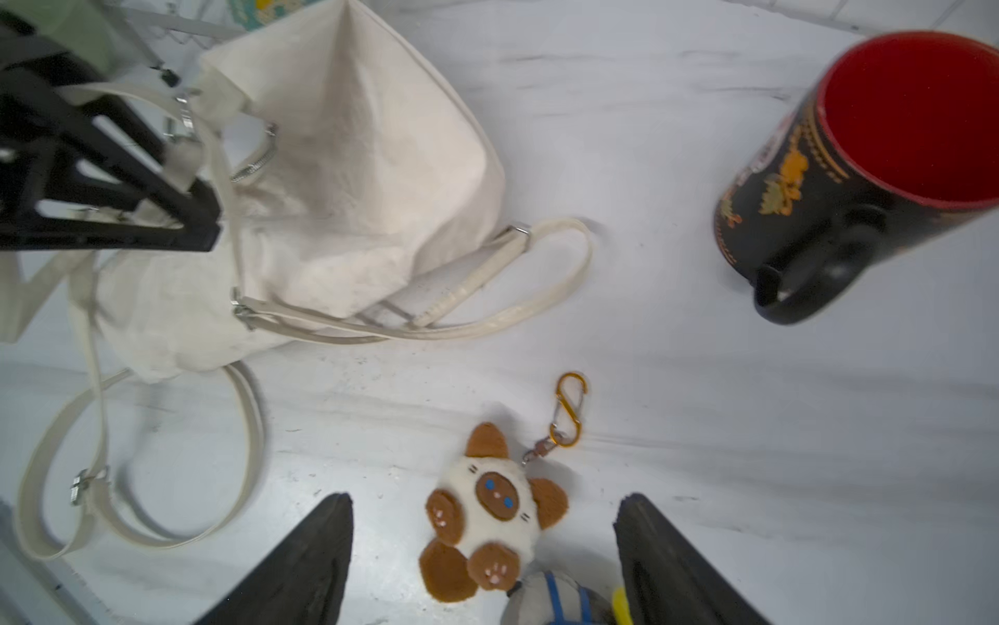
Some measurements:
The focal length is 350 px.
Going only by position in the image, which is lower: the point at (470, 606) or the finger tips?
the point at (470, 606)

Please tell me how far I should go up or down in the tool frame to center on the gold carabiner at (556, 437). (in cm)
down 10.1 centimeters

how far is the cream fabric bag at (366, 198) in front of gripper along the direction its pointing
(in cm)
20.8 centimeters

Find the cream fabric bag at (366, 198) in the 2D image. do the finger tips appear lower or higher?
lower

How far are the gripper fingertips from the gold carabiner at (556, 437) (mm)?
171 millimeters

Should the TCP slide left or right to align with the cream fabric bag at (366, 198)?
left

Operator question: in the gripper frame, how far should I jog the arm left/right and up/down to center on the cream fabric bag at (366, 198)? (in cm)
left 9.2 centimeters, up 4.2 centimeters

